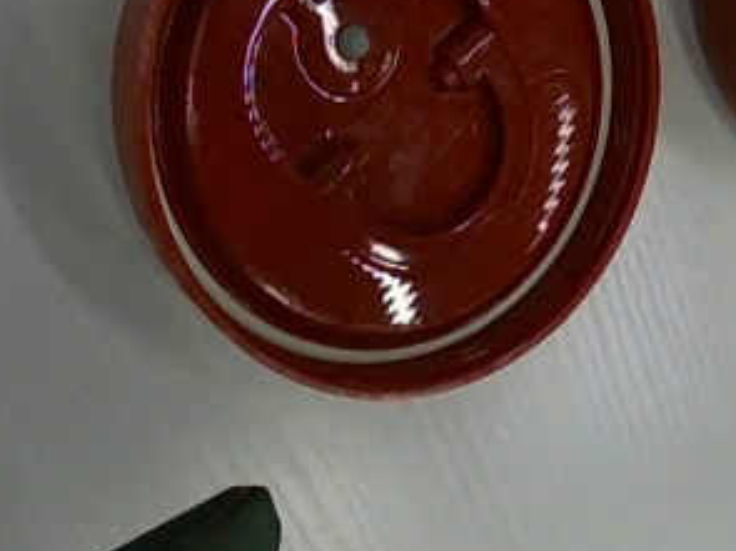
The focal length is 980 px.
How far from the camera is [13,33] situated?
205 millimetres

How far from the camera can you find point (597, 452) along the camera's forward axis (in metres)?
0.25

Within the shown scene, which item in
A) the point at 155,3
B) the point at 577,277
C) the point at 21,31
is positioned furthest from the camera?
the point at 577,277

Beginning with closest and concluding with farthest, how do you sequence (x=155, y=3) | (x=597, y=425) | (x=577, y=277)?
(x=155, y=3)
(x=577, y=277)
(x=597, y=425)

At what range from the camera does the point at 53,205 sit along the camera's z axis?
20.9 centimetres

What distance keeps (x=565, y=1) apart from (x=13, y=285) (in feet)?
0.42

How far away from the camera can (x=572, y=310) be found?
224mm

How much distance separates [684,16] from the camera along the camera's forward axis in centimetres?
24.6

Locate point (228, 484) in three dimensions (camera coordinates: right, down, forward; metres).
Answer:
(-0.031, 0.047, 0.223)

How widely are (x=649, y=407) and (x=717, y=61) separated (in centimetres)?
9.1

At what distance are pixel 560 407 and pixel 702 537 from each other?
64 mm

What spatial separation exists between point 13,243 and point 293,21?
71 millimetres

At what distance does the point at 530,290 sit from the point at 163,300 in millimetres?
81

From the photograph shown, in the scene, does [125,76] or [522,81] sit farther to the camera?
[522,81]

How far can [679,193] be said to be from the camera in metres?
0.25

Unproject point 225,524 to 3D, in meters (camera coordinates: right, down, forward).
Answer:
(-0.019, 0.033, 0.131)

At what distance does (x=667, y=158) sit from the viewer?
0.815 feet

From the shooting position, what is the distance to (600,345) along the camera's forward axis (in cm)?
24.8

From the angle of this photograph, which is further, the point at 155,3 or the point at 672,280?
the point at 672,280

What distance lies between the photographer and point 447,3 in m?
0.21

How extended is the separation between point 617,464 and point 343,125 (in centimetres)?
11.8

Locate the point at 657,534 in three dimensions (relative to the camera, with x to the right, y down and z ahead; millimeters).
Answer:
(80, 72, 259)

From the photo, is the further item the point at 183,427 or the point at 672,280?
the point at 672,280
